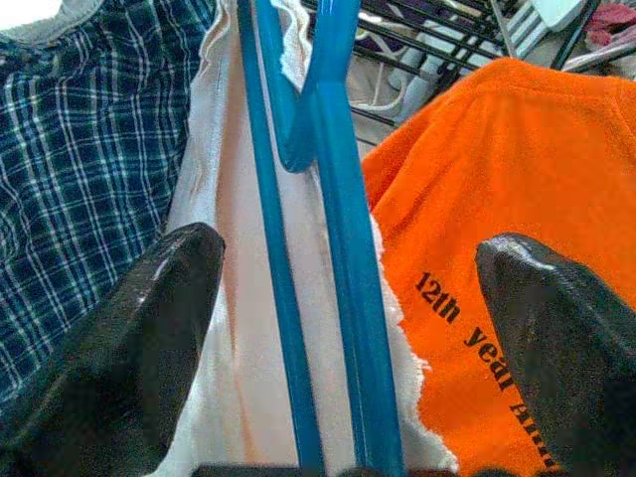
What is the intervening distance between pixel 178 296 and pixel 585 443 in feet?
0.244

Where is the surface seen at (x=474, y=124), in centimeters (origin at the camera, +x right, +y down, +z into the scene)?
(11.8, -8.3, 30.3)

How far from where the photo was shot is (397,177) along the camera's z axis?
1.067 feet

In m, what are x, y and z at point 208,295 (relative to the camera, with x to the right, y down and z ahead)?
(-0.025, 0.014, 0.093)

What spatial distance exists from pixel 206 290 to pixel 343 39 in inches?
2.68

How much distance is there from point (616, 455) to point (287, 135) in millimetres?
104

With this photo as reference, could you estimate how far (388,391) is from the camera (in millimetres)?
83

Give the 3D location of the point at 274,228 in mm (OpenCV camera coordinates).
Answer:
(-16, -2, 153)

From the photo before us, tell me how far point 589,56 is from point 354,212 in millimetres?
1133

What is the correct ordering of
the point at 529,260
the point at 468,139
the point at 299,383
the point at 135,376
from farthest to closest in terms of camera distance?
the point at 468,139 → the point at 299,383 → the point at 529,260 → the point at 135,376

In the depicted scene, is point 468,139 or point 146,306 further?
point 468,139

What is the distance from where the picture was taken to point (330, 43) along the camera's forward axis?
3.83 inches

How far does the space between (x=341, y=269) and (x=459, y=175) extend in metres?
0.253

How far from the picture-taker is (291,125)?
116mm

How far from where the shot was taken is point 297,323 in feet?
0.488

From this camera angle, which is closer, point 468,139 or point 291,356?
point 291,356

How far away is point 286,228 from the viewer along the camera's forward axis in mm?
146

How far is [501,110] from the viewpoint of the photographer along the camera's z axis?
0.297 meters

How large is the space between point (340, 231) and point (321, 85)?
0.118 feet

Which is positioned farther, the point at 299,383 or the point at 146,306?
the point at 299,383

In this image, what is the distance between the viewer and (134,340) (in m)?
0.061

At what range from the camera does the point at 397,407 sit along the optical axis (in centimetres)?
8.6

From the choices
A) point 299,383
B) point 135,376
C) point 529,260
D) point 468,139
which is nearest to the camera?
point 135,376
